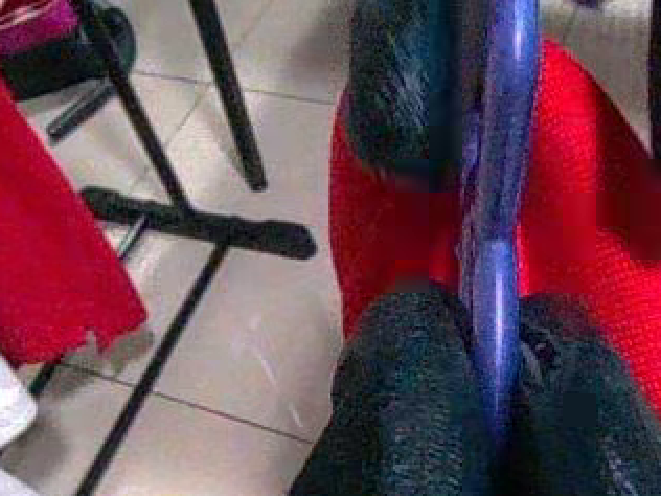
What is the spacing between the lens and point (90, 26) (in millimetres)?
985

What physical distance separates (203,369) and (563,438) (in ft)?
3.369

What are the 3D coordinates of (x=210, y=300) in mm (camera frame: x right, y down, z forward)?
(-156, 69, 1131)

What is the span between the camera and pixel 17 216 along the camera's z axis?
2.710 feet

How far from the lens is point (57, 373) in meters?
1.104

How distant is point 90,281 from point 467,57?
848mm

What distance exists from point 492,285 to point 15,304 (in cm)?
84.1

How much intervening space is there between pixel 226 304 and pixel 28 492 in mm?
384

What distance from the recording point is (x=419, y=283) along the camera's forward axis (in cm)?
8.8

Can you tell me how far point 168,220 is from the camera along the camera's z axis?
120.7 cm

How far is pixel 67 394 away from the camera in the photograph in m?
1.081

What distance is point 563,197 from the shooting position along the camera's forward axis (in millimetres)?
122

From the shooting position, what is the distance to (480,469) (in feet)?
0.211

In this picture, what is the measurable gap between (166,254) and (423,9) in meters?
1.136

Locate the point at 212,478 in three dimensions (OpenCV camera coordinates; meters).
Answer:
(-0.133, 0.264, 0.978)

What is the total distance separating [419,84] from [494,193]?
0.065 ft

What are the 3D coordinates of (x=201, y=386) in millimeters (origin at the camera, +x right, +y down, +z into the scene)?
(-156, 170, 1054)

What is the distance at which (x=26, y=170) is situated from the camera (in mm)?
810
